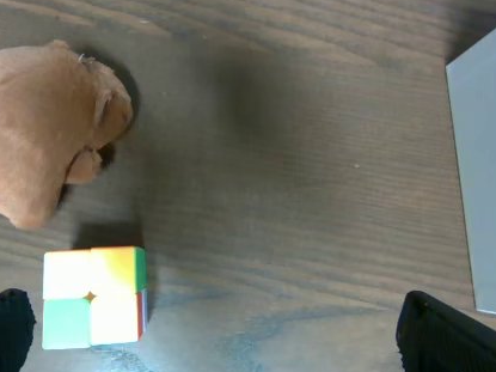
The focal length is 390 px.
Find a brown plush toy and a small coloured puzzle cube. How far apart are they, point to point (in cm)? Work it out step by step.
Brown plush toy: pixel (19, 121), depth ≈ 19.0 cm
Small coloured puzzle cube: pixel (93, 282), depth ≈ 20.4 cm
Difference across the image ≈ 8.9 cm
Depth difference = 20.4 − 19.0 = 1.4 cm
Distance = √(difference across the image² + depth difference²) = √(8.9² + 1.4²) = 9.0 cm
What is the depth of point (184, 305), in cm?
25.4
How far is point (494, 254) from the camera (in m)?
0.247
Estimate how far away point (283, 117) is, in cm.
28.7
